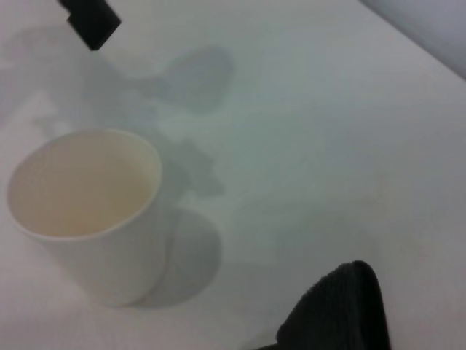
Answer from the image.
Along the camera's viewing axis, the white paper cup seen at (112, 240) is 20 centimeters out.
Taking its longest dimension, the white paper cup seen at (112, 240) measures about 9 centimeters.
